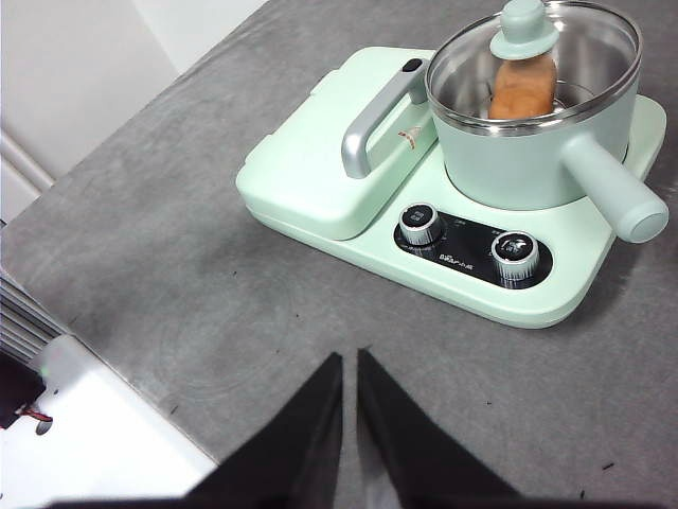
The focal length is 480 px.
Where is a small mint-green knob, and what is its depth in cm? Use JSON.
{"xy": [525, 36], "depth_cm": 34.4}
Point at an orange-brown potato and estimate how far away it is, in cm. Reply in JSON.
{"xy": [525, 82], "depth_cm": 36.5}
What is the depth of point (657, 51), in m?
0.546
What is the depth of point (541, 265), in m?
0.356
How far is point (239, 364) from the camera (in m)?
0.461
